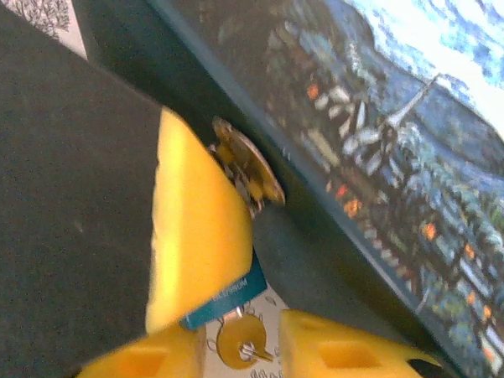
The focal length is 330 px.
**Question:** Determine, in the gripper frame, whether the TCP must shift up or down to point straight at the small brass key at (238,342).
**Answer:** It's down.

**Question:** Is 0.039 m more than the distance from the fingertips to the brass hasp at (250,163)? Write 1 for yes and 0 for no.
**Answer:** 0

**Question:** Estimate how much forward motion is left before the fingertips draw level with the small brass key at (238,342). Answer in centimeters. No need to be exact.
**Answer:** Estimated 2 cm.

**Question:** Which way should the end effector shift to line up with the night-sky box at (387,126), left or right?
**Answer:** Right, that's it.

